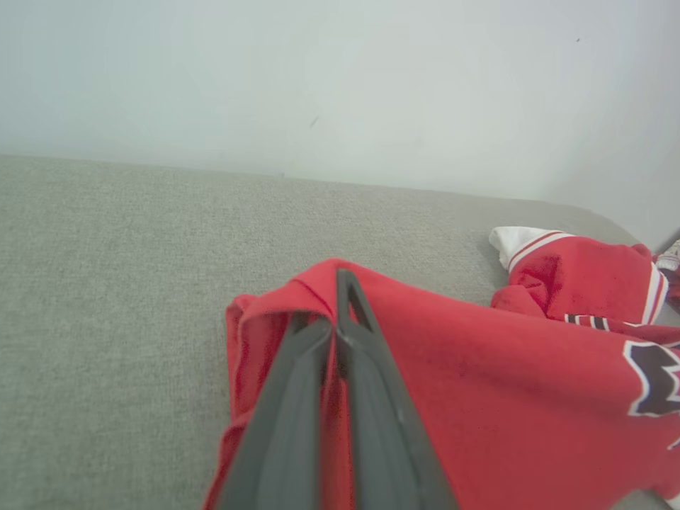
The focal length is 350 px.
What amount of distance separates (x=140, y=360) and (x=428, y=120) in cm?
52.5

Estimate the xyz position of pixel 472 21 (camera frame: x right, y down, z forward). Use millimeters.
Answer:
(177, -313, 468)

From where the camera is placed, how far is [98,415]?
0.421ft

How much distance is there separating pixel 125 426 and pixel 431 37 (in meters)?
0.53

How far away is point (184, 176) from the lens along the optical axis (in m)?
0.29

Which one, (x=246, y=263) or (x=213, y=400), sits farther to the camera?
(x=246, y=263)

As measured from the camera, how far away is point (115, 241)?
201mm

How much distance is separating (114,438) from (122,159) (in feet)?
1.35

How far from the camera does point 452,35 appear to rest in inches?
18.56

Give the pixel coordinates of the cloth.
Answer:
[503, 383]

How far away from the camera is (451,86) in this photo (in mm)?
520

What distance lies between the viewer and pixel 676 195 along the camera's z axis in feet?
3.06

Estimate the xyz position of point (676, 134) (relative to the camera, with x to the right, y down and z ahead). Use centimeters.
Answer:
(74.6, -26.8, 76.6)

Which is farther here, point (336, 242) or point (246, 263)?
point (336, 242)

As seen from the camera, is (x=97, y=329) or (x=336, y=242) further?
(x=336, y=242)

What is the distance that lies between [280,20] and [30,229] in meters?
0.35

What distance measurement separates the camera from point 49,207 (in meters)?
0.21

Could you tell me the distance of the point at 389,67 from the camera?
471 mm
